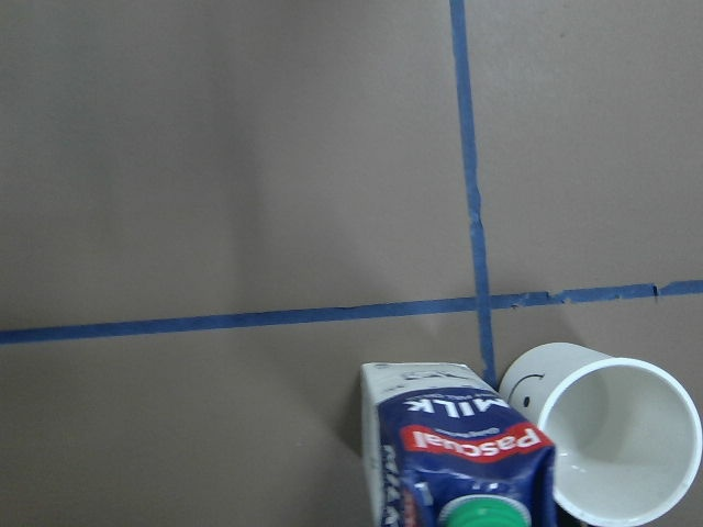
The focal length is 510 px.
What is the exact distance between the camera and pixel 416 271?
1.190 ft

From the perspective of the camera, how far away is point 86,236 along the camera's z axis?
0.36 meters

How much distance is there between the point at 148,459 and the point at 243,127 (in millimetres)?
243

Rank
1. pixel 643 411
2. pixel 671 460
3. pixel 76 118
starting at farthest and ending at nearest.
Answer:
pixel 76 118 → pixel 643 411 → pixel 671 460

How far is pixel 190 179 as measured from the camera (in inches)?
14.13

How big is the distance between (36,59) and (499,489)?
15.52 inches

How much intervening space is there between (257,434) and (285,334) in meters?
0.07

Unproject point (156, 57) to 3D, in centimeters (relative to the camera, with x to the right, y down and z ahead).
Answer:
(-13.7, -14.6, 35.7)

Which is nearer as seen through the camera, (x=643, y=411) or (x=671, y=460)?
(x=671, y=460)

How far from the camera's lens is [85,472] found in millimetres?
359

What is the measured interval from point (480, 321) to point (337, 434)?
12.9 cm

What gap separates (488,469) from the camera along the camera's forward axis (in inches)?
7.61

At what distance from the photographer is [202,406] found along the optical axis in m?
0.36

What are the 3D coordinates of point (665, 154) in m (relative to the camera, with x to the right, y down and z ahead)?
(0.225, -0.081, 0.366)

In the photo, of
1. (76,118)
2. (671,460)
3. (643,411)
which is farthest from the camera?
(76,118)

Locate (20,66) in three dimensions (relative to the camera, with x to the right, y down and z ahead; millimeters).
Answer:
(-232, -140, 356)

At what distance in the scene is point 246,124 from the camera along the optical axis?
35.9cm

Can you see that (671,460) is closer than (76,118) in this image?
Yes

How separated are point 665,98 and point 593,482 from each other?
0.27m

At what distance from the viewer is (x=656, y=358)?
368mm

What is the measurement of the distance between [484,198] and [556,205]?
0.169ft

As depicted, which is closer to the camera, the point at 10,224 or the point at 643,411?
the point at 643,411

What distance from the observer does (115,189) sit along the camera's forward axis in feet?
1.17
